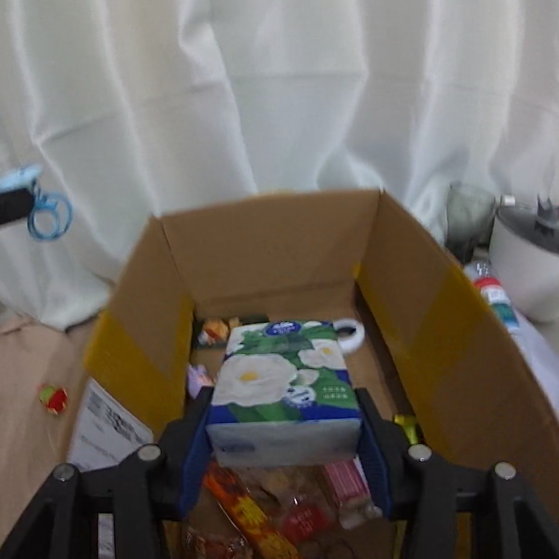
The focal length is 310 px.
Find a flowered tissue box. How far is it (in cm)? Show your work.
Location: (283, 390)
Edges: (212, 395), (352, 391)
Apparent size = √((352 - 212)² + (395 - 391)²) = 140 px
Real size ≈ 5.1 cm
Depth = focal length · real size / apparent size = 310 · 5.1 / 140 = 11.3 cm
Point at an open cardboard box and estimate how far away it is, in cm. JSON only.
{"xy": [472, 335], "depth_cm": 17.4}
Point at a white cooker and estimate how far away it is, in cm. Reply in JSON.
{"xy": [537, 265], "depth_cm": 29.8}
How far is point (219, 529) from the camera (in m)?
0.21
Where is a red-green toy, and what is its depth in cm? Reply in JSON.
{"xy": [53, 399], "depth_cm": 30.4}
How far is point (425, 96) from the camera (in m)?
0.28
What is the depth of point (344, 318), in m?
0.39
